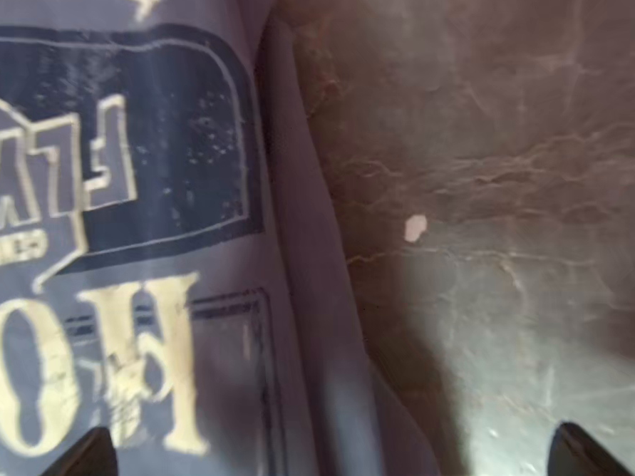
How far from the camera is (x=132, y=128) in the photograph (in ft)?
0.376

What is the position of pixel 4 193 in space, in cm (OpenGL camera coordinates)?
(-8.5, 1.2, -13.1)

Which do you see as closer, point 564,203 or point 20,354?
point 564,203

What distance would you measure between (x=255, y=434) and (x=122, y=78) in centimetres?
8.3

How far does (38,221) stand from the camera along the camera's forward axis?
0.419 feet

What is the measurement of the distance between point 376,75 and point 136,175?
6.6cm

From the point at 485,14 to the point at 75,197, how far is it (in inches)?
4.38

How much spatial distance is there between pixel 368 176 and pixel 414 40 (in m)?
0.036

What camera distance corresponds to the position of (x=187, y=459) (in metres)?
0.112

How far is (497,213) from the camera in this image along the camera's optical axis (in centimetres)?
12.0

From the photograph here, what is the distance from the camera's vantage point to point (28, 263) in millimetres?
130

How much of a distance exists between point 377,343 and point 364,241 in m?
0.027

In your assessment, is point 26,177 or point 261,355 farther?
point 26,177

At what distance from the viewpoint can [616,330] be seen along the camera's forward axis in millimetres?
114

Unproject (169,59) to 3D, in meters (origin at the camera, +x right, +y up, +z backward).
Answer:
(-0.034, 0.039, -0.109)

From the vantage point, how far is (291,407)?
108 millimetres

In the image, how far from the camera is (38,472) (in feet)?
0.451

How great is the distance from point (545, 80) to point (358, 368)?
77 millimetres

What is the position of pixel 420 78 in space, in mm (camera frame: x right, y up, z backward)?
(27, 39, -121)

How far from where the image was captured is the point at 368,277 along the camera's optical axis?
136 millimetres

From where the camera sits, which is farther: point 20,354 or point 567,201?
point 20,354
